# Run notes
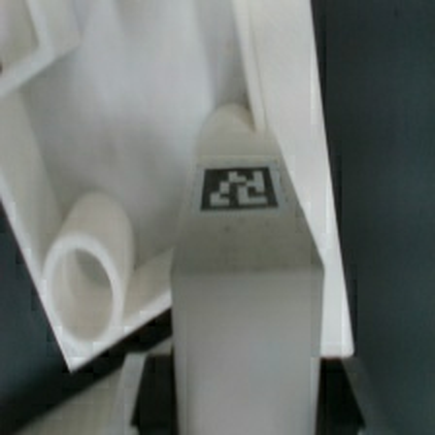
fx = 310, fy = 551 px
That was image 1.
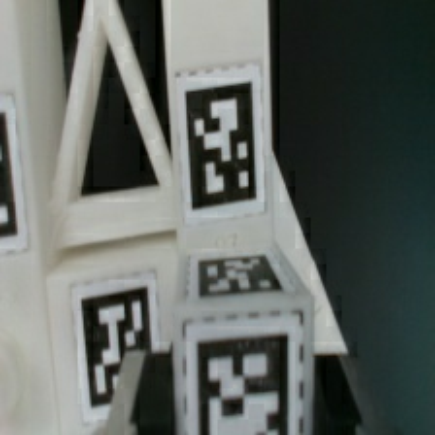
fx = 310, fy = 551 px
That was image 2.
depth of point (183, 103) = 3.6 inches.
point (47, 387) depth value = 3.6 inches.
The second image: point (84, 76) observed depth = 3.9 inches.
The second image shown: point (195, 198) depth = 3.5 inches.
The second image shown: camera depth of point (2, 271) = 3.6 inches.
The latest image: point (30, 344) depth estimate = 3.6 inches.
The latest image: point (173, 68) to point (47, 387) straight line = 2.6 inches.
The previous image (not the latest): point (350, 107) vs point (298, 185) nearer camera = Point (298, 185).
